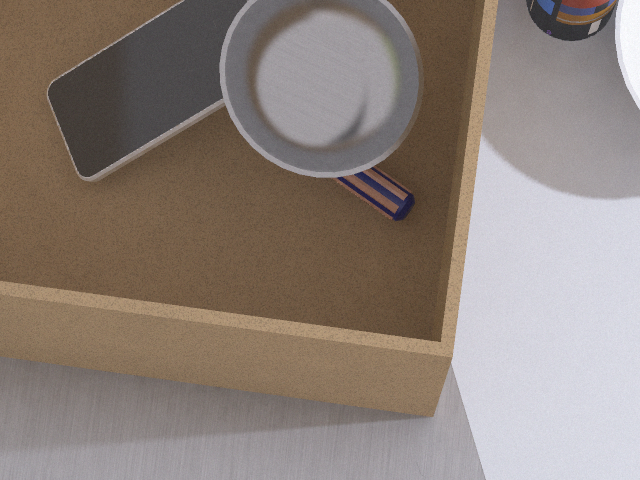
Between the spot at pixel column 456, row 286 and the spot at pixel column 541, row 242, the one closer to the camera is the spot at pixel column 456, row 286.
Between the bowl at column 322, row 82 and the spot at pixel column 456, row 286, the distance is 0.187 m.
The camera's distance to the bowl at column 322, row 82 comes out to 1.184 m.
